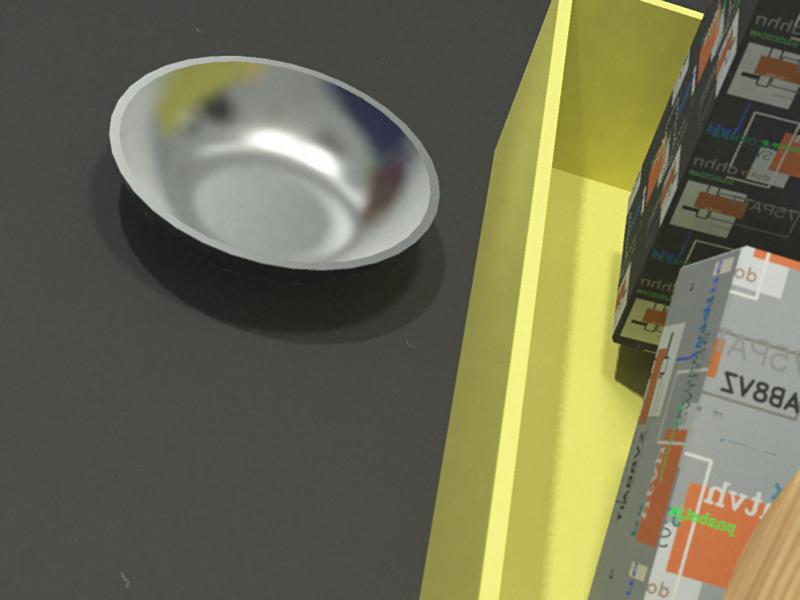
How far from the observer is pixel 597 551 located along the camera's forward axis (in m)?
0.494

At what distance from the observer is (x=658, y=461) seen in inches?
17.21

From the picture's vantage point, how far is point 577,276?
58.4 cm

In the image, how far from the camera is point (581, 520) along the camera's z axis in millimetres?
501

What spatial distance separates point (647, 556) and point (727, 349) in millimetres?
52

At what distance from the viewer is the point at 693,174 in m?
0.485

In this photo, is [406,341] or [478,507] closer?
[478,507]

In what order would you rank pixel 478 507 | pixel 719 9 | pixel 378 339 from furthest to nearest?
pixel 378 339, pixel 719 9, pixel 478 507

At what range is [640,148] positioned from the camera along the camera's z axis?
2.021 feet

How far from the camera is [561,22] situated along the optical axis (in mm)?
557

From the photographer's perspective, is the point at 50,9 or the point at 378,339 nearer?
the point at 378,339

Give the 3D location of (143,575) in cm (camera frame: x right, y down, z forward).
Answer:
(-6.4, 6.9, 45.0)

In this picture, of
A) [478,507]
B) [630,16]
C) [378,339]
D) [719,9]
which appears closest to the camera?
[478,507]

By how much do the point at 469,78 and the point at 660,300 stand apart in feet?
0.545

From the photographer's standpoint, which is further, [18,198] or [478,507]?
[18,198]

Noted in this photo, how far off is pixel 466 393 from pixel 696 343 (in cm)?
8.6

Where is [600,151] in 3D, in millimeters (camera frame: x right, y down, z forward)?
(69, -51, 619)

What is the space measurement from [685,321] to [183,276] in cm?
16.1

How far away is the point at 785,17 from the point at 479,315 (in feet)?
0.436

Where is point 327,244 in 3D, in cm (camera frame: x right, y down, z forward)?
(-2.3, -1.7, 56.0)

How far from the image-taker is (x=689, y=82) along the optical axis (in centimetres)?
51.5

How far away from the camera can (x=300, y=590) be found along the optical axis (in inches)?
18.11

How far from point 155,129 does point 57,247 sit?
2.18 inches
